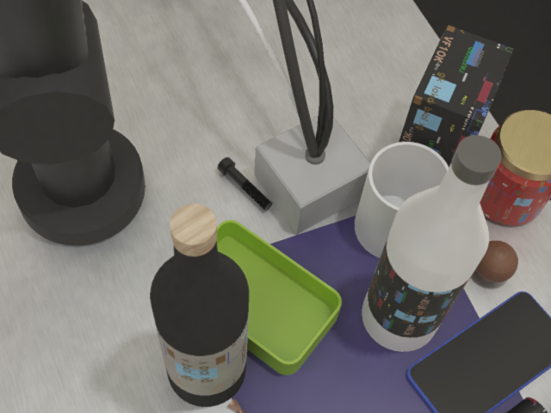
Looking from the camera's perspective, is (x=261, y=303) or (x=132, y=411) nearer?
(x=132, y=411)

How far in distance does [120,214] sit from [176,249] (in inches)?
11.93

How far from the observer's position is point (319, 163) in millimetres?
832

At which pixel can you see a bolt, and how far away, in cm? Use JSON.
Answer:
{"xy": [243, 182], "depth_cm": 87.3}

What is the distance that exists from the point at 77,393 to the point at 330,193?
312mm

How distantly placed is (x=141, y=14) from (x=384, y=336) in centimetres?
49.6

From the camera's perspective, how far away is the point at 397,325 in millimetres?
752

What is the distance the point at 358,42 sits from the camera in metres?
0.991

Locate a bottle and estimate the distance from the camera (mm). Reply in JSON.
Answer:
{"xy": [431, 251], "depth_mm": 631}

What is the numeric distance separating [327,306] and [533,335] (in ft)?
0.664

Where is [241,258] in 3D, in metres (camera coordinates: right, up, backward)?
(-0.035, -0.054, -0.842)

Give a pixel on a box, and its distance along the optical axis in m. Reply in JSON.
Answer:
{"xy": [455, 91], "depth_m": 0.764}

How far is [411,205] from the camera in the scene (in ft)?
2.120

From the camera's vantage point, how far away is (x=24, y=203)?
82.6 centimetres

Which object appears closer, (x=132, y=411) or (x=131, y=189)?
(x=132, y=411)

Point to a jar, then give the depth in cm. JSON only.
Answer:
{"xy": [527, 166], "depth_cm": 79.0}

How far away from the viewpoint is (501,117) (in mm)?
2100

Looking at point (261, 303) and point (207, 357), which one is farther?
point (261, 303)

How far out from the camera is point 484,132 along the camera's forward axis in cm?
93.5

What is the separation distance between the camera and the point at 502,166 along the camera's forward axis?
80.8cm

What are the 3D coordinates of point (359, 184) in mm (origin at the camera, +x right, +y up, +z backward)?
(86, 23, -848)
